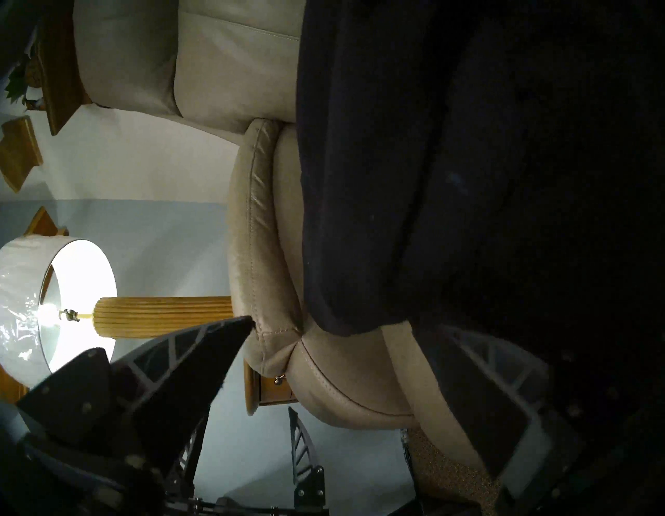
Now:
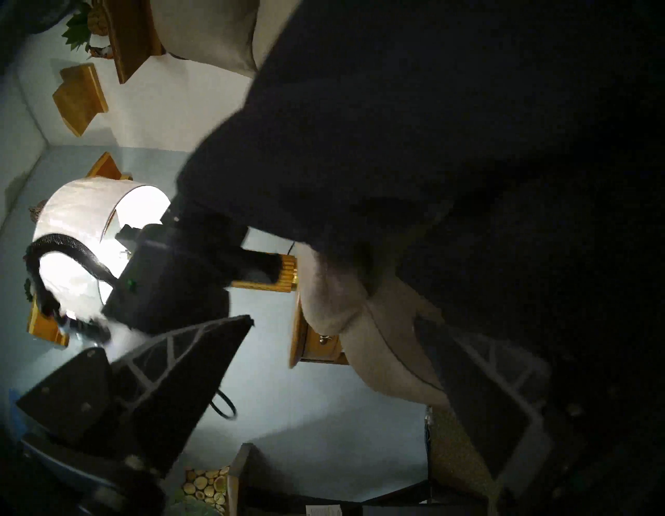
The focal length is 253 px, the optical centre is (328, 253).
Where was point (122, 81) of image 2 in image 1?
[54, 133]
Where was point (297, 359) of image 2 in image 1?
[255, 404]
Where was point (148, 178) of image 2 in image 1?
[84, 230]
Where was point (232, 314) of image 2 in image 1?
hidden
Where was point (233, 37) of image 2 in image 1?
[154, 83]
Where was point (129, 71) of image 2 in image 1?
[60, 122]
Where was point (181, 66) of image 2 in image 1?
[111, 114]
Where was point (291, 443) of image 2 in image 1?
[268, 490]
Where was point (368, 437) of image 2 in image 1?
[347, 468]
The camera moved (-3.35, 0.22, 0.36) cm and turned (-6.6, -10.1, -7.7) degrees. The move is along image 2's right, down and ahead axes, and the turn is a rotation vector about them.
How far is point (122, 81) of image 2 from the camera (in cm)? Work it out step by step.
Same point in image 1: (54, 133)
Lens distortion: too large to triangulate
Estimated depth ≈ 75.9 cm
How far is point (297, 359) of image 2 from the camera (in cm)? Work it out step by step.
Same point in image 1: (255, 404)
Lens distortion: too large to triangulate
Estimated depth ≈ 63.5 cm
